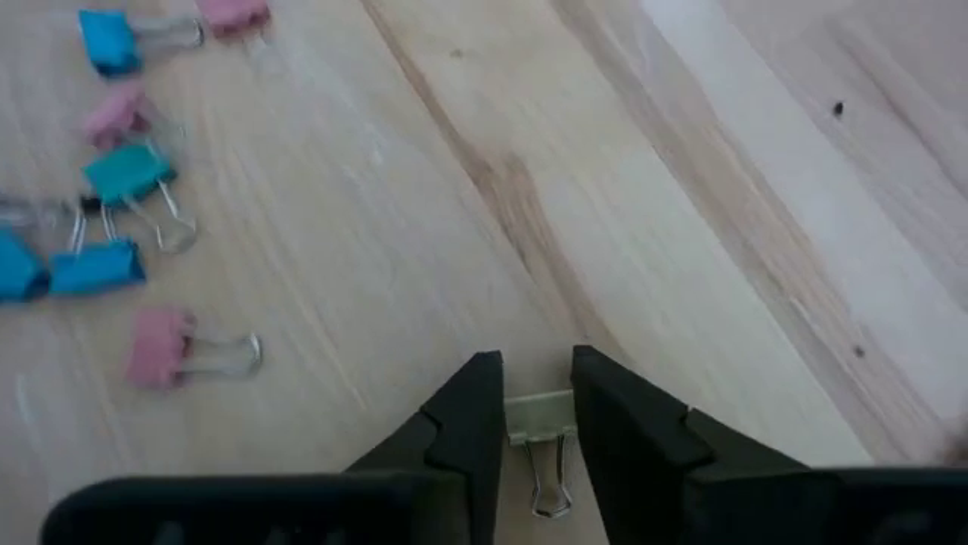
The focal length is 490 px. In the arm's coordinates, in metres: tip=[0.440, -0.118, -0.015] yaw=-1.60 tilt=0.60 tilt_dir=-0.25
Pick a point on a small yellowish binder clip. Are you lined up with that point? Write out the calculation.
Small yellowish binder clip: at (539, 420)
Spot straight below the gripper: (533, 362)
Offset right in the image ≈ 0.000 m
Offset up in the image ≈ -0.012 m
Image right, in the arm's axes = (cos(yaw), sin(yaw)) = (cos(-1.60), sin(-1.60)) = (-0.029, -1.000)
Image up, in the arm's axes = (-sin(yaw), cos(yaw)) = (1.000, -0.029)
Move = offset right * image right + offset up * image up = 0.000 * (-0.029, -1.000) + (-0.012) * (1.000, -0.029) = (-0.012, 0.000) m
Goal = tip + move = (0.440, -0.118) + (-0.012, 0.000) = (0.428, -0.118) m
Distance to move = sqrt((-0.012)^2 + 0.000^2) = 0.012 m
Lined up (within 0.02 m)? 0.012 < 0.02, so yes
